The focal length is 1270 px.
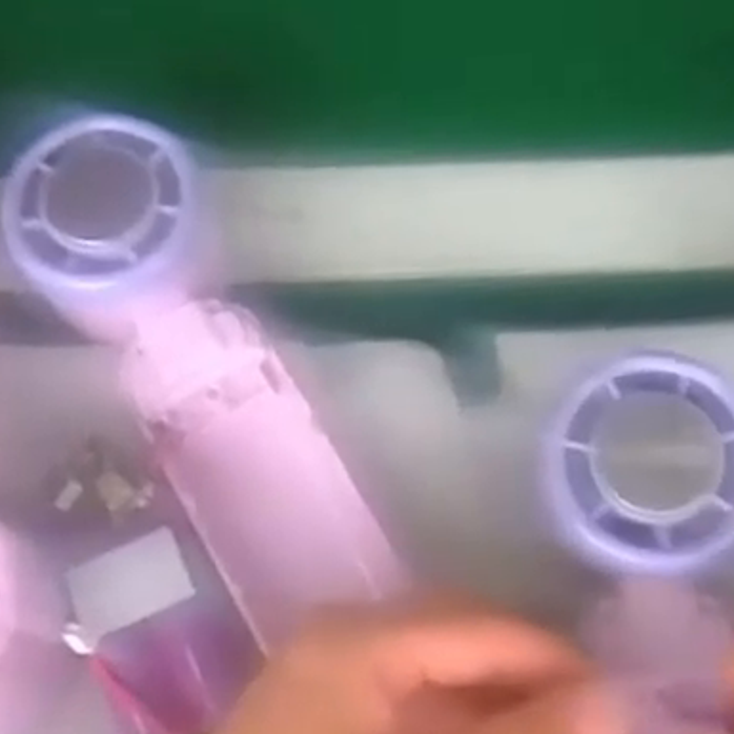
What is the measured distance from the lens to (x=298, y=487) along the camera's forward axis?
1.177 feet

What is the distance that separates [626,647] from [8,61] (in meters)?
0.450

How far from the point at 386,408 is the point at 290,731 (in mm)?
124

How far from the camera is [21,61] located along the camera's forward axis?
2.080 feet

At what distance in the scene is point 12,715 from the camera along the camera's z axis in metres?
0.340

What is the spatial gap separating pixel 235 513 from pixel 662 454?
0.397 ft

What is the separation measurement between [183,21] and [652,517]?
43.0cm

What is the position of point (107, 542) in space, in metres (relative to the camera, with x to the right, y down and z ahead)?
(-0.069, 0.047, 0.349)

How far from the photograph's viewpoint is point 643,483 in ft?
1.024

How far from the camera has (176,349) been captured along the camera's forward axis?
368 millimetres

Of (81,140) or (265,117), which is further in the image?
(265,117)

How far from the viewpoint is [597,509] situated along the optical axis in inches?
12.25

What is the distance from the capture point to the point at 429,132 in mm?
642

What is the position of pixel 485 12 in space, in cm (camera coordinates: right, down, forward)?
(5.9, -17.5, 62.1)

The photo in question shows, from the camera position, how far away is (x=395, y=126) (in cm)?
65.0

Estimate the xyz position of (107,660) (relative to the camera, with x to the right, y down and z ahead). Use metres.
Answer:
(-0.067, 0.076, 0.339)

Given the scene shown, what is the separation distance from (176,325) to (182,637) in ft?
0.287

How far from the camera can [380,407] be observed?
378mm
